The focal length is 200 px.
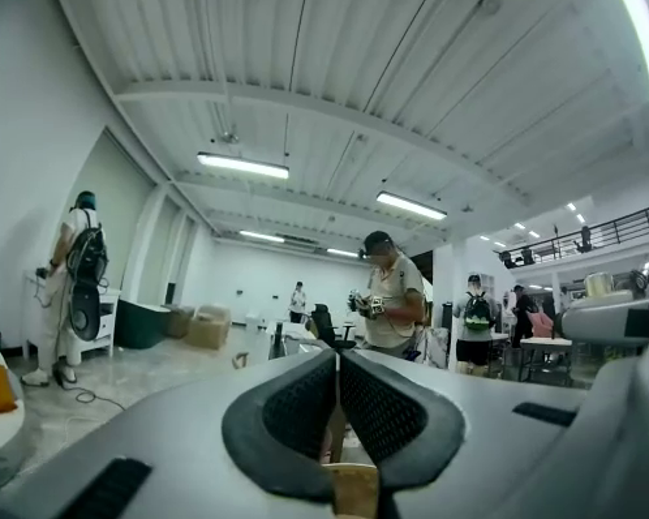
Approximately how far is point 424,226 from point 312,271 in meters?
3.026

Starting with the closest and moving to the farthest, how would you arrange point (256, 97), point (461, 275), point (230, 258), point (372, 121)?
point (256, 97)
point (372, 121)
point (461, 275)
point (230, 258)

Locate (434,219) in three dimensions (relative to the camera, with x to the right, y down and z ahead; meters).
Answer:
(2.160, -0.779, 3.490)

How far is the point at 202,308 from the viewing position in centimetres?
341.4

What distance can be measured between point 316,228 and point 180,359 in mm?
3873

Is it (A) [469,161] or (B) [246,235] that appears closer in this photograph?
(A) [469,161]

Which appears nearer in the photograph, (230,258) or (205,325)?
(205,325)

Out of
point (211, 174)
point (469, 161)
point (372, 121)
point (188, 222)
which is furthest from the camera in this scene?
point (188, 222)

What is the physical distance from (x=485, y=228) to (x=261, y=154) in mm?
4373

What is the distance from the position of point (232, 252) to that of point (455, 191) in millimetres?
5134

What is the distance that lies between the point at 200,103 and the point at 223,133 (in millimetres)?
486

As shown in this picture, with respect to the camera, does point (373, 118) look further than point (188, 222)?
No

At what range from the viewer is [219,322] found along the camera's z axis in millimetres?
3154

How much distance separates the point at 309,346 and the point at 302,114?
199.8cm

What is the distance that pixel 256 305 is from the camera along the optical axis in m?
4.972

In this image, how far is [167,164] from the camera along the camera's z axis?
249.2 cm

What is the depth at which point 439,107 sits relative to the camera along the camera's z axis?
134.3 cm

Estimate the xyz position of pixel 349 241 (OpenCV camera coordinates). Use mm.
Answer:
(676, -470, 5186)

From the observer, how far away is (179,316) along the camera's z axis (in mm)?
3023

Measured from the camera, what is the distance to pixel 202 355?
2.570 meters

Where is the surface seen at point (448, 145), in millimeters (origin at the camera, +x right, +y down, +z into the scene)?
(1359, -1258, 1738)

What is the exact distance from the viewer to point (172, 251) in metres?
3.481

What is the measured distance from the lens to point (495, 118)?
1.218 metres
